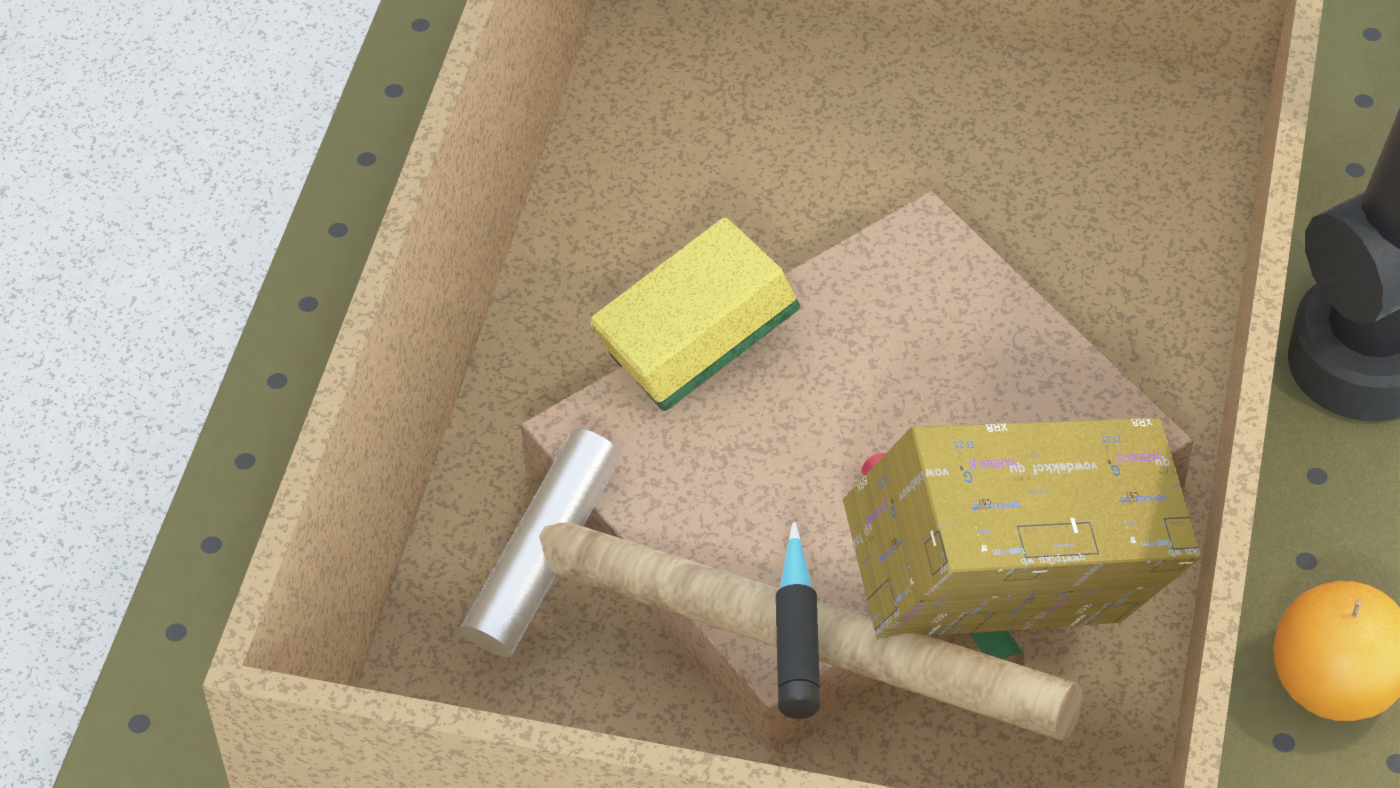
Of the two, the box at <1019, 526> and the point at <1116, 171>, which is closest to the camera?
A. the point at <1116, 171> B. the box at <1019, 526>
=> B. the box at <1019, 526>
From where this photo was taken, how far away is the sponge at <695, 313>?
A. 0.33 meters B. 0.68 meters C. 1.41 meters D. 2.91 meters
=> C. 1.41 meters
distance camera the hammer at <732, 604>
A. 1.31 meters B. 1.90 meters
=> A. 1.31 meters
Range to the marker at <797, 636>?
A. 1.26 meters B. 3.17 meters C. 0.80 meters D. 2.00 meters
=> A. 1.26 meters
